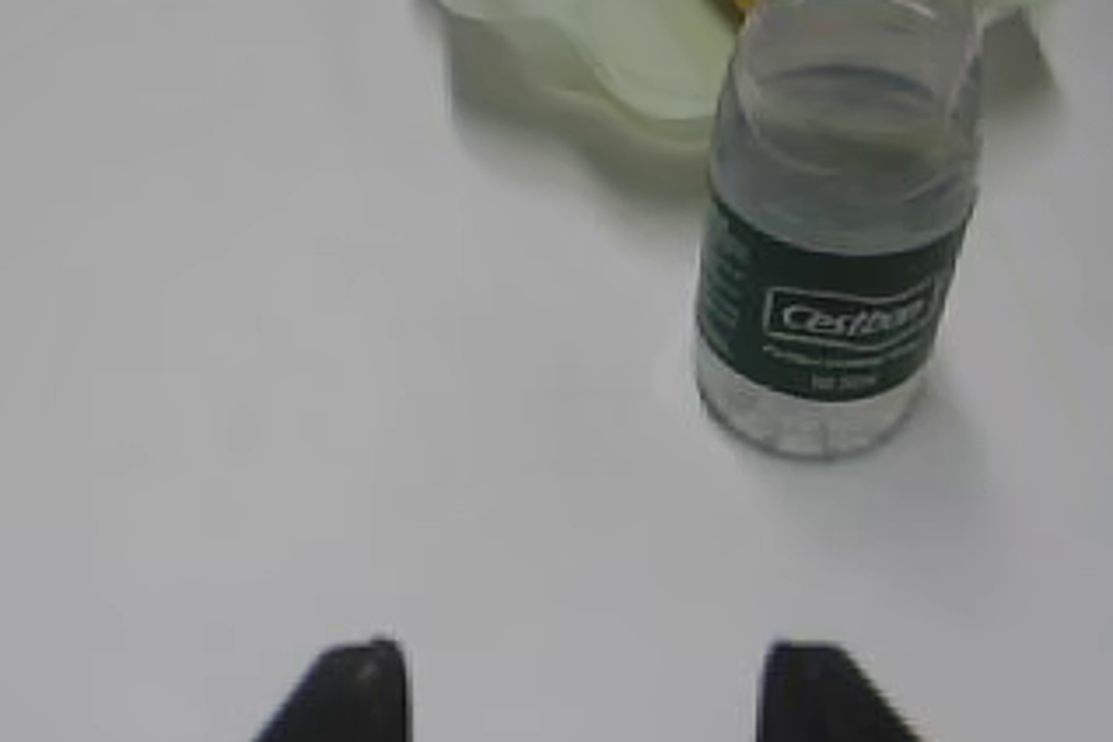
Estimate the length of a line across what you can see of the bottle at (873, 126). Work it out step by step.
Physical size ≈ 5.7 cm
Endpoints: (719, 112), (977, 136)
Size in the image = sqrt((977 - 719)^2 + (136 - 112)^2) = 259 px
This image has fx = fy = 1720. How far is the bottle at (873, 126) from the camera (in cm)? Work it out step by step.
Depth = focal length * physical size / size in the image = 1720 * 5.7 / 259 = 37.9 cm
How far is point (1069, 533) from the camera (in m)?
0.432
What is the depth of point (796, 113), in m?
0.372
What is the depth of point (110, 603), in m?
0.413
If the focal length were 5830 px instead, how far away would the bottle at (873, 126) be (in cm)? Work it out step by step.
Depth = focal length * physical size / size in the image = 5830 * 5.7 / 259 = 128.3 cm
